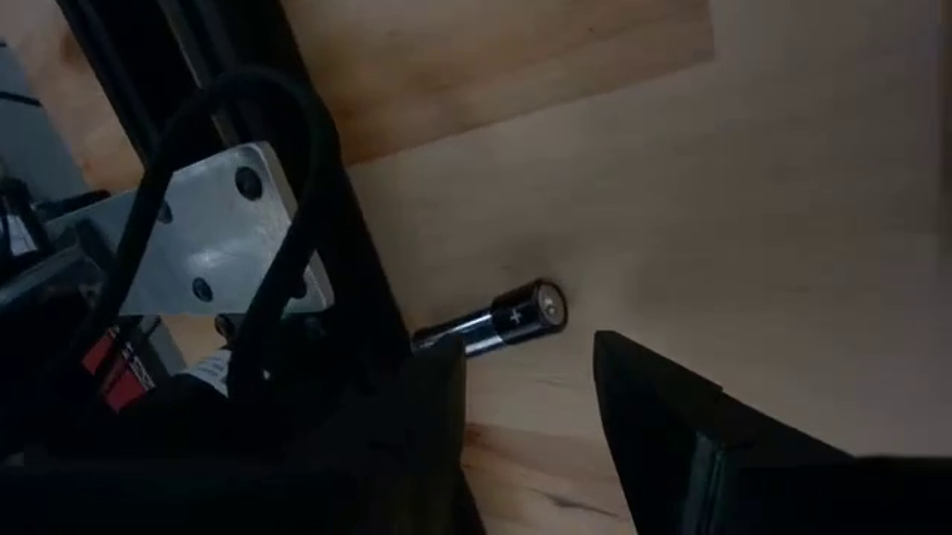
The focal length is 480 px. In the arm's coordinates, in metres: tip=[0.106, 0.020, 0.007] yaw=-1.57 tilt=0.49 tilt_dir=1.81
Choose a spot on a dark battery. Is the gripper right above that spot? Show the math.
Dark battery: at (494, 321)
Going straight down, the gripper lands at: (542, 330)
Offset right in the image ~ -0.013 m
Offset up in the image ~ -0.001 m
Image right, in the arm's axes = (cos(yaw), sin(yaw)) = (cos(-1.57), sin(-1.57)) = (0.001, -1.000)
Image up, in the arm's axes = (-sin(yaw), cos(yaw)) = (1.000, 0.001)
Move = offset right * image right + offset up * image up = -0.013 * (0.001, -1.000) + (-0.001) * (1.000, 0.001) = (-0.001, 0.013) m
New position = tip + move = (0.106, 0.020) + (-0.001, 0.013) = (0.105, 0.033) m
Length of the move = sqrt((-0.001)**2 + 0.013**2) = 0.013 m
Lined up (within 0.02 m)? 0.013 < 0.02, so yes
